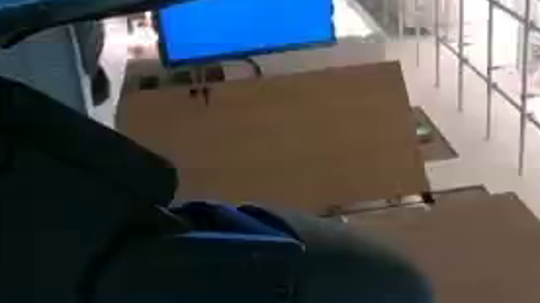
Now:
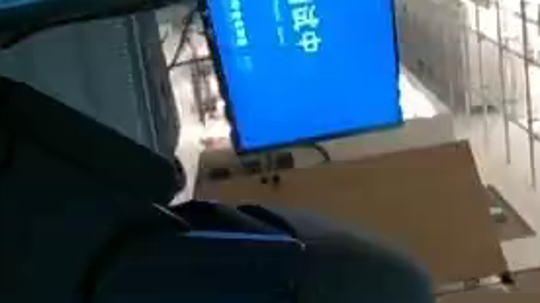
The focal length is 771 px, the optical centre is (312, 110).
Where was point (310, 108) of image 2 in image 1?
[241, 22]
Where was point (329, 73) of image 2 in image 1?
out of view
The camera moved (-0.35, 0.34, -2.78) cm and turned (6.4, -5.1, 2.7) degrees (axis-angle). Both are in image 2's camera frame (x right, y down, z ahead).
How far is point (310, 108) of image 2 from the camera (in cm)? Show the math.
In image 1: (241, 22)
Lens distortion: small
Corrected for the turn = (241, 22) rotated by (-6.4, 5.1, -2.7) degrees = (308, 111)
Disparity in y = 111 - 108 = 3 px, too small to triangulate
Depth by eye ≈ 146.8 cm
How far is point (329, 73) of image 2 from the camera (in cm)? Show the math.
In image 1: out of view, so can't triangulate
Depth by eye ≈ 143.1 cm
